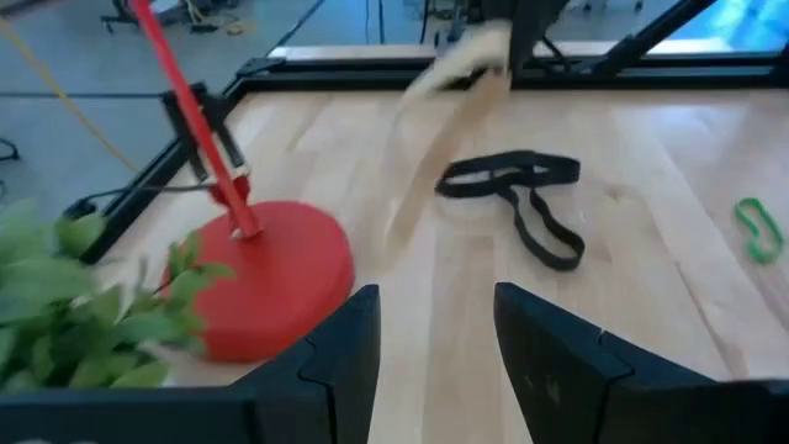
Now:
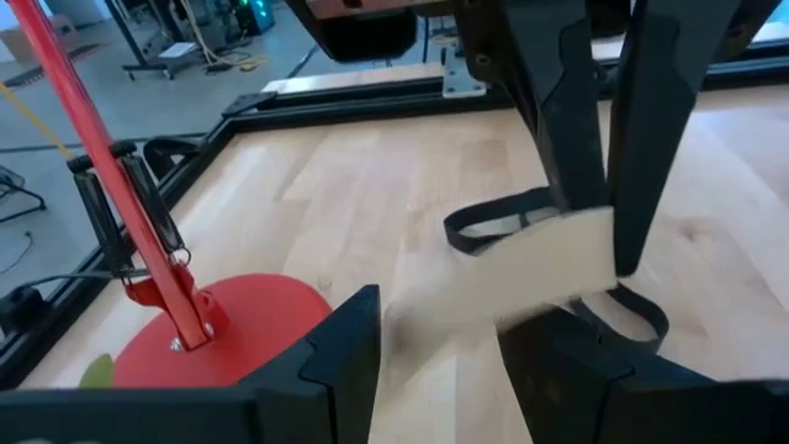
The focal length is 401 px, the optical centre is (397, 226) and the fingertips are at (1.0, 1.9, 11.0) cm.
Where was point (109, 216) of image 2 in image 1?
[189, 137]
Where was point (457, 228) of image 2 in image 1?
[441, 179]
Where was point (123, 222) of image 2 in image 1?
[198, 143]
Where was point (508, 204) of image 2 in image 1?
[482, 162]
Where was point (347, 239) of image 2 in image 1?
[350, 183]
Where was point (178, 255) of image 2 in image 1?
[240, 170]
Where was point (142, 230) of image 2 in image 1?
[211, 149]
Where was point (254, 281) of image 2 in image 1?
[282, 206]
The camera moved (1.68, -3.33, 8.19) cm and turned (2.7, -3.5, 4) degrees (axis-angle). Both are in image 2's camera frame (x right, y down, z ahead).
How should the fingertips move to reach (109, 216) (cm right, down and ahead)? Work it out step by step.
In image 1: (189, 137)
Lens distortion: small
Corrected for the turn = (189, 137) rotated by (-2.7, 3.5, -4) degrees = (216, 172)
Shift in x = 216 - 109 = 107 px
Pixels from centre = 216 - 397 = -181 px
Depth = (focal length * move right - pixels from centre * move ahead) / shift = (401 * 1.68 - (-181) * 8.19) / 107 = (673.68 - (-1482.39)) / 107 = 2156.07 / 107 = 20.2 cm
Right of the camera ≈ -14.8 cm
Down from the camera ≈ -0.5 cm
Offset = (right, down, depth) - fingertips = (-14.8, -0.5, 20.2) - (1.0, 1.9, 11.0) = (-15.8, -2.4, 9.2) cm
Is that point where the fingertips would close? no
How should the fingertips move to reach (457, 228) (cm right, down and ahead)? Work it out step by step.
In image 1: (441, 179)
Lens distortion: small
Corrected for the turn = (441, 179) rotated by (-2.7, 3.5, -4) degrees = (463, 194)
Shift in y = 194 - 228 = -34 px
Pixels from centre = 194 - 226 = -32 px
Depth = (focal length * move down - pixels from centre * move ahead) / shift = (401 * (-3.33) - (-32) * 8.19) / (-34) = (-1335.33 - (-262.08)) / (-34) = -1073.25 / (-34) = 31.6 cm
Right of the camera = (x - centre x) * depth / focal length = (457 - 397) * 31.6 / 401 = 4.7 cm
Down from the camera = (y - centre y) * depth / focal length = (228 - 226) * 31.6 / 401 = 0.2 cm
Offset = (right, down, depth) - fingertips = (4.7, 0.2, 31.6) - (1.0, 1.9, 11.0) = (3.7, -1.7, 20.6) cm
Is that point where the fingertips would close? no
